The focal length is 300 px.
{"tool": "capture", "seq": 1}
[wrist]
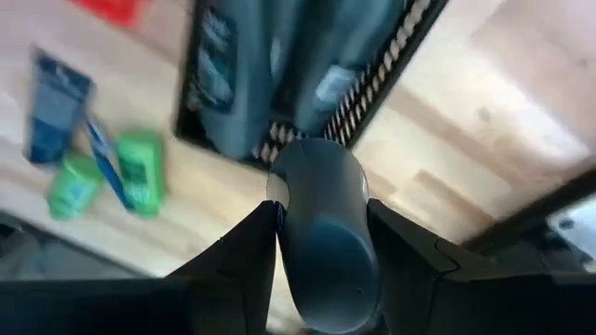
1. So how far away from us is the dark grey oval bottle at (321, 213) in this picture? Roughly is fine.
Approx. 83mm
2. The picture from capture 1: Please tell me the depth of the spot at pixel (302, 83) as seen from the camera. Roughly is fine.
Approx. 185mm
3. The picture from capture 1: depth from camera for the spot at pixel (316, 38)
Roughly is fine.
Approx. 164mm
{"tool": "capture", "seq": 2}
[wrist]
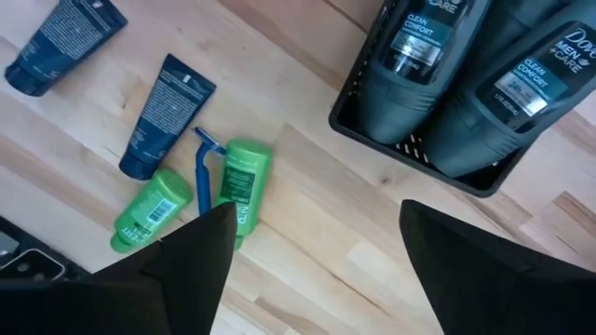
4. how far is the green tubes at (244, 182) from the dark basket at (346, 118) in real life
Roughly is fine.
Approx. 99mm
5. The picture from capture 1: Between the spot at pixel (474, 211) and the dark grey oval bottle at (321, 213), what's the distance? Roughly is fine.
Approx. 250mm
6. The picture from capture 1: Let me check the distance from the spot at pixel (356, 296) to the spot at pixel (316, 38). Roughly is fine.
Approx. 134mm
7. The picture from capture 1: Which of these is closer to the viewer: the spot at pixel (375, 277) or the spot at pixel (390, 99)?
The spot at pixel (375, 277)
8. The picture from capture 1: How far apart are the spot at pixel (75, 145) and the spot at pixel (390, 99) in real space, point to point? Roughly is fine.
Approx. 293mm
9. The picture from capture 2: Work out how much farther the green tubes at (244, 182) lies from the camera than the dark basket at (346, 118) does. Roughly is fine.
Approx. 53mm
